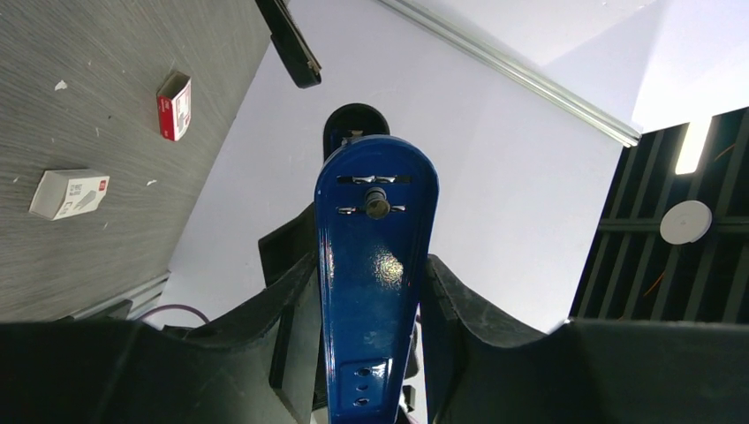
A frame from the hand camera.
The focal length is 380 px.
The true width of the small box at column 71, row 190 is 3 cm.
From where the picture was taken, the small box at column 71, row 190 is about 26 cm away.
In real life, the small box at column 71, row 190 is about 5 cm long.
